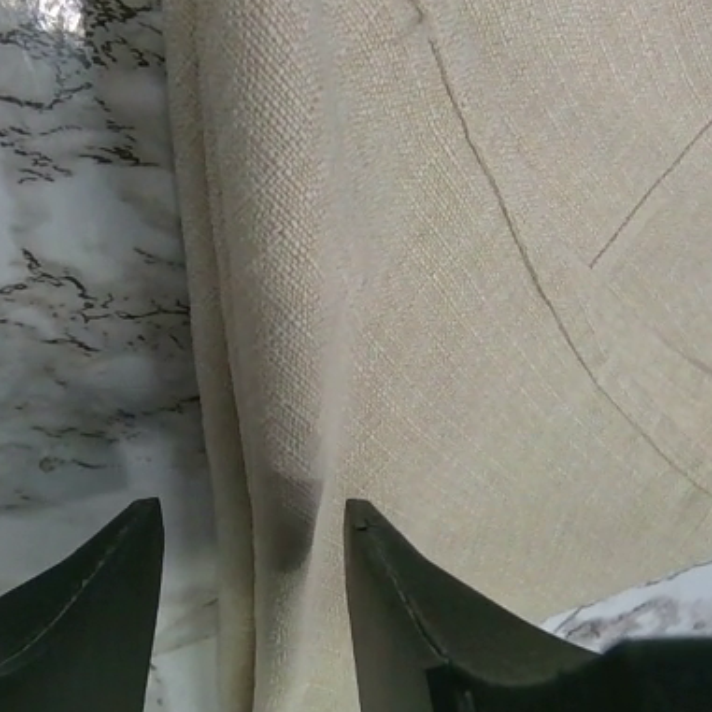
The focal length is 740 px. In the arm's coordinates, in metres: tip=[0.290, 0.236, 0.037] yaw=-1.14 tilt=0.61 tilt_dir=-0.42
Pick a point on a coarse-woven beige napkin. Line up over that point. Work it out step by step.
Coarse-woven beige napkin: at (531, 227)
Spot straight below the gripper: (249, 516)
Error right in the picture ≈ 0.078 m
Error up in the picture ≈ 0.048 m
Picture right, in the arm's axes = (cos(yaw), sin(yaw)) = (cos(-1.14), sin(-1.14)) = (0.418, -0.909)
Picture up, in the arm's axes = (-sin(yaw), cos(yaw)) = (0.909, 0.418)
Move = error right × picture right + error up × picture up = 0.078 × (0.418, -0.909) + 0.048 × (0.909, 0.418) = (0.076, -0.051) m
New position = tip + move = (0.290, 0.236) + (0.076, -0.051) = (0.366, 0.185) m
Distance to move = √(0.076² + (-0.051)²) = 0.092 m
Lined up to begin with (within 0.02 m)? 0.092 ≥ 0.02, so no
